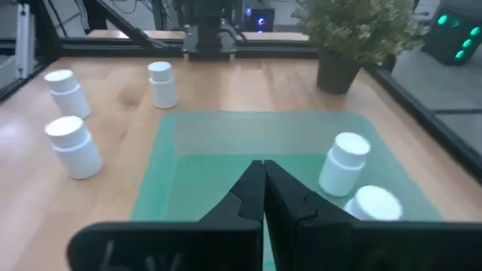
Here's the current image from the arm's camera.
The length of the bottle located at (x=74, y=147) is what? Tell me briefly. About 7.5 centimeters.
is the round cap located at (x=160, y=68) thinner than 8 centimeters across Yes.
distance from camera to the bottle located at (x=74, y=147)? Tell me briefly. Close to 27.1 centimeters.
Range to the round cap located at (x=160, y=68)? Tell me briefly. 38.4 centimeters.
